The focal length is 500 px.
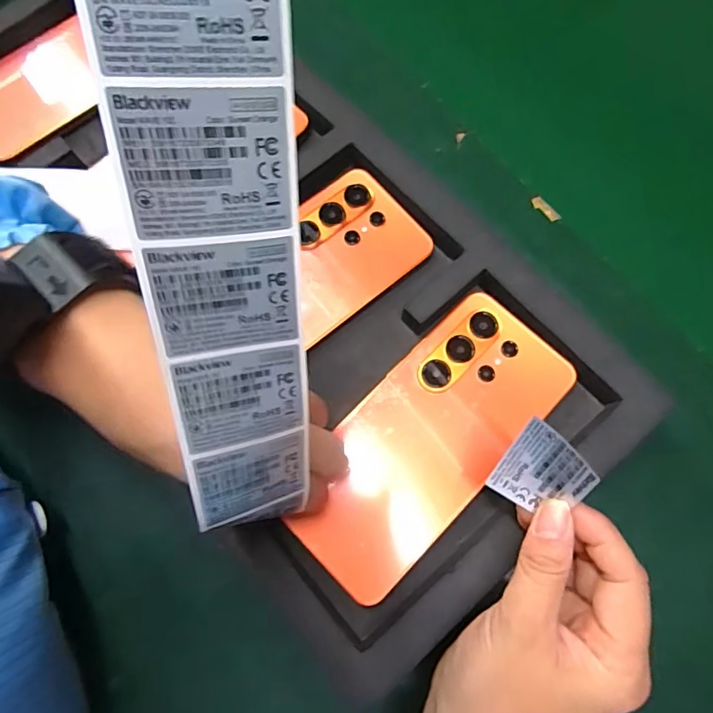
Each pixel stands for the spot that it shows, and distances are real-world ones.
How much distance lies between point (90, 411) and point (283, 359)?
8.8 cm

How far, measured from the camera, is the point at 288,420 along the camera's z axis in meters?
0.177

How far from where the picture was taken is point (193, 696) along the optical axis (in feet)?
0.868

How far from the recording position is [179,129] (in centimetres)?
11.6

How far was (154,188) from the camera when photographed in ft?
0.402

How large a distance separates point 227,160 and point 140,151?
0.78 inches

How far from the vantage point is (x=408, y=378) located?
28.1 cm

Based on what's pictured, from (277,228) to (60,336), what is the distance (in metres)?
0.107

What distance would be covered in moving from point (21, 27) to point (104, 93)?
1.136 feet

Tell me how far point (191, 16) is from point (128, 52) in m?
0.016

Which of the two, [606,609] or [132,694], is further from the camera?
[132,694]

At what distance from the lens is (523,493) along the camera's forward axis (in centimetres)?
22.0

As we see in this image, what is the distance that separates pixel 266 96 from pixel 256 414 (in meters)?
0.097

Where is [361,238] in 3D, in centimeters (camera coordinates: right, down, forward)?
(0.3, -7.3, 30.8)

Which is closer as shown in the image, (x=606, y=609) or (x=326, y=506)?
(x=606, y=609)

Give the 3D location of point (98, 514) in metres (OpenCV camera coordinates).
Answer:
(-0.151, 0.092, 0.295)

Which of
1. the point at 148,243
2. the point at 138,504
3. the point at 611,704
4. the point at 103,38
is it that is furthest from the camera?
the point at 138,504

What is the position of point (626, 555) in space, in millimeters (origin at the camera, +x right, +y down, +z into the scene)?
(108, 80, 201)

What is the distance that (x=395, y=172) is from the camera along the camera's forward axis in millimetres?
313

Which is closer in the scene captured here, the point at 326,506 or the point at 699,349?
the point at 326,506

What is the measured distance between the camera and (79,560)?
282 mm

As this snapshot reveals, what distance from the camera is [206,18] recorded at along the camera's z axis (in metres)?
0.105

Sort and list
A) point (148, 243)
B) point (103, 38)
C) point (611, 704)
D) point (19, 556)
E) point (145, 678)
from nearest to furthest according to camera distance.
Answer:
point (103, 38), point (148, 243), point (611, 704), point (19, 556), point (145, 678)
